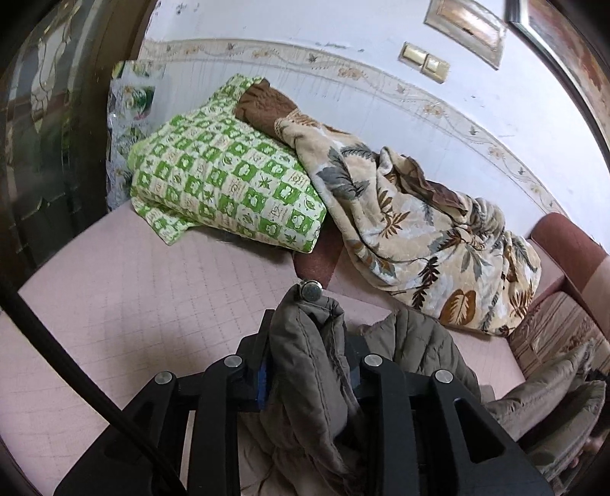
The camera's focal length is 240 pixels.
Question: From this vantage point, how far off is the spot at pixel [169, 294]?
[A] 18 centimeters
[B] 38 centimeters
Answer: [B]

Question: Which is nearer to us in this shot, the spot at pixel [141, 303] or the spot at pixel [158, 222]?
[A] the spot at pixel [141, 303]
[B] the spot at pixel [158, 222]
Answer: [A]

Question: camera to the spot at pixel [227, 366] distance pls
[A] 2 centimeters
[B] 4 centimeters
[C] 7 centimeters
[D] 13 centimeters
Answer: [C]

Question: Camera distance of the spot at pixel [495, 272]?
[A] 119 centimeters
[B] 261 centimeters
[C] 54 centimeters
[D] 572 centimeters
Answer: [C]

Question: What's the distance to the spot at pixel [150, 111] from the camera position?
[A] 114 centimeters
[B] 57 centimeters
Answer: [B]

Question: The spot at pixel [247, 356] — depth?
[A] 33 centimeters
[B] 16 centimeters
[C] 8 centimeters
[D] 67 centimeters
Answer: [C]

